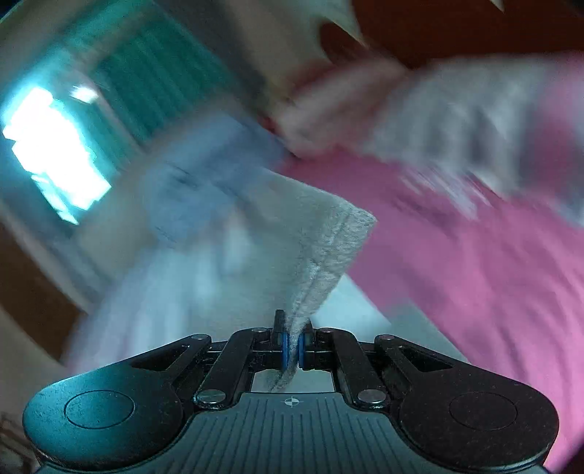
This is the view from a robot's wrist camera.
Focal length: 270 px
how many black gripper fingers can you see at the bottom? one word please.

two

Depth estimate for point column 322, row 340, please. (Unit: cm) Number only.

9.8

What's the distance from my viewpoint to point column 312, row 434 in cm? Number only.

4.6

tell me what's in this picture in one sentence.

a black two-fingered gripper is holding up a piece of pale grey-white cloth in front of a blurry bed with pink and white bedding, with a bright window off to the left.

